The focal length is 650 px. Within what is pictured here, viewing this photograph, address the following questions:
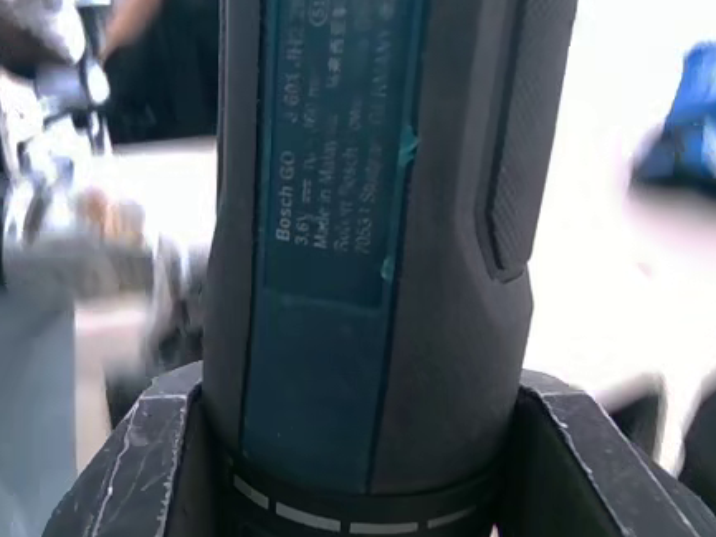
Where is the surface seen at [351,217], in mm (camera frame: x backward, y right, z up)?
(-61, -1, 5)

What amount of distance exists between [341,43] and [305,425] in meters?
0.04

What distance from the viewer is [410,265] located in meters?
0.06

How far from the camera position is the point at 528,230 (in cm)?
6.7

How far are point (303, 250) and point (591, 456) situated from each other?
3.6 cm

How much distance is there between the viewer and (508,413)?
74mm

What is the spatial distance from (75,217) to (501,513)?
10.99 inches

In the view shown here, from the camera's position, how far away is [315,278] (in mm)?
63

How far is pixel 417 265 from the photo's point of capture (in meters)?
0.06

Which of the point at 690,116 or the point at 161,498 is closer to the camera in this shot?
the point at 161,498

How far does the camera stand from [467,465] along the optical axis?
71 millimetres

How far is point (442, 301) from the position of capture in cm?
6.4

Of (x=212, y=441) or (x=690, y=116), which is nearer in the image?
(x=212, y=441)

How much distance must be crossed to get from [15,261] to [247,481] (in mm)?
279

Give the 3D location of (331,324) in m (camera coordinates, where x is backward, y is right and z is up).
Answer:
(-0.063, -0.003, -0.005)

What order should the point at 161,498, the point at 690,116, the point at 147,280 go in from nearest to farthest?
1. the point at 161,498
2. the point at 147,280
3. the point at 690,116

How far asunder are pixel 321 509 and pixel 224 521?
15 millimetres

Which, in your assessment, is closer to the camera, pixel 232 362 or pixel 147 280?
pixel 232 362

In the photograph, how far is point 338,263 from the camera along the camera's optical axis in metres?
0.06

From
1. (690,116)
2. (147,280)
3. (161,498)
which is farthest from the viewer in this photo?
(690,116)

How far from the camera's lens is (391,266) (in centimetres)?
6.2

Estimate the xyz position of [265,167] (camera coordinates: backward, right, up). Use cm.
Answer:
(-6.3, -0.9, 1.0)
